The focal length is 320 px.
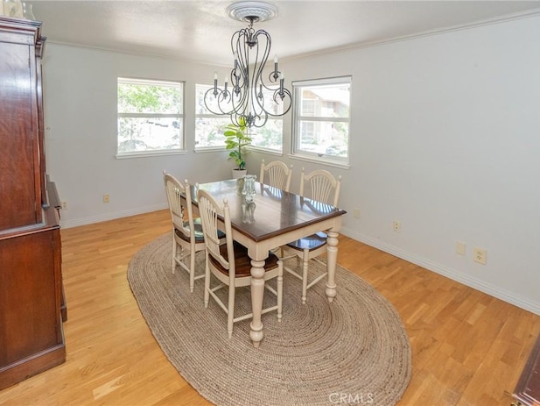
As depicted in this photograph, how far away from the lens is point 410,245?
11.1 ft

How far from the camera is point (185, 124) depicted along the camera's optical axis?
4928 millimetres

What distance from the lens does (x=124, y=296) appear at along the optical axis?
8.56ft

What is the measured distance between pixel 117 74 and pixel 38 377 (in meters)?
3.61

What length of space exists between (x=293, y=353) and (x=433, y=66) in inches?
109

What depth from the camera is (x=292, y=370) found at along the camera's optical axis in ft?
6.17

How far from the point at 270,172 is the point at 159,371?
91.9 inches

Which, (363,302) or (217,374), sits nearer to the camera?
(217,374)

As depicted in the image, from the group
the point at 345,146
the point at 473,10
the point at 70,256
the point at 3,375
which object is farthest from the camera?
the point at 345,146

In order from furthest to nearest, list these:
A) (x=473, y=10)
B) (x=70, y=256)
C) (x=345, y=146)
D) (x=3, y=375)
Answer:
1. (x=345, y=146)
2. (x=70, y=256)
3. (x=473, y=10)
4. (x=3, y=375)

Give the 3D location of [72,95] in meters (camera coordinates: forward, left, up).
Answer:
(3.87, 2.38, 1.30)

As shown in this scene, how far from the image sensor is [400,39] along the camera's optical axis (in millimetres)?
3174

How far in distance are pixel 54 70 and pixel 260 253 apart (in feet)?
11.5

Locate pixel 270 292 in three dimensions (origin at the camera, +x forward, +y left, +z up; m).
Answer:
(2.71, 0.00, -0.76)

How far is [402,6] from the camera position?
7.66 feet

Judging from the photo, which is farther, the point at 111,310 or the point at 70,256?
the point at 70,256

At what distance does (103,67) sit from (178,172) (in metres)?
1.70

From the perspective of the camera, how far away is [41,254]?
1727 mm

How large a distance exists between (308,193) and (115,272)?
260 cm

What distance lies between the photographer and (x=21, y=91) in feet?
5.05

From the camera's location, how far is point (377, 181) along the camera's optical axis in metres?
3.62

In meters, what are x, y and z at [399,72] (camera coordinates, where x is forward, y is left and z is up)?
(3.25, -1.32, 1.33)

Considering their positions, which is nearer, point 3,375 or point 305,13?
point 3,375
